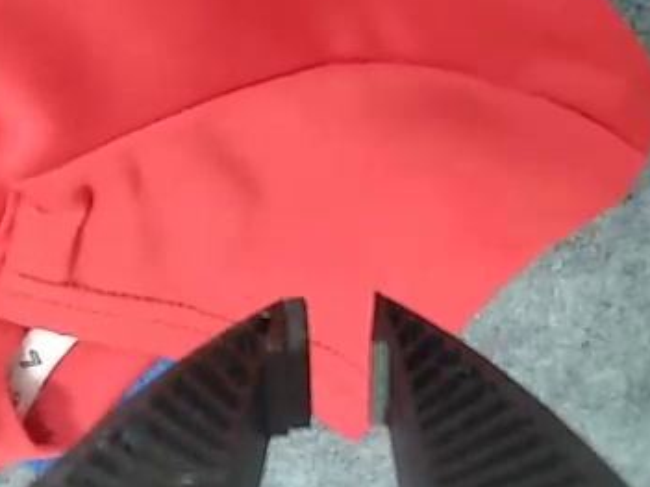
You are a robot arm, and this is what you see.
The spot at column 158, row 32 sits 126 mm from the camera.
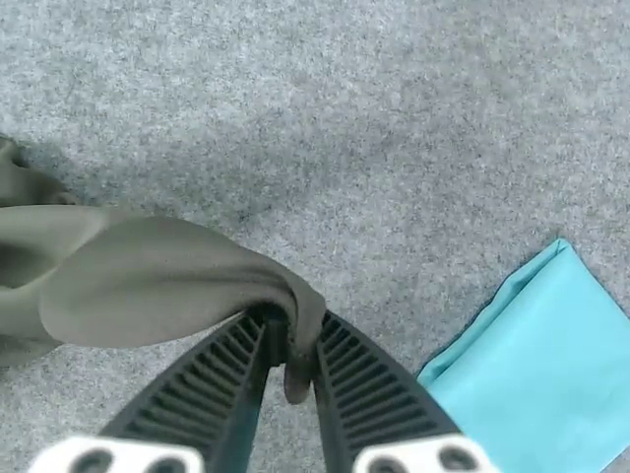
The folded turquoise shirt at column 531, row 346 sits 288 mm from the camera.
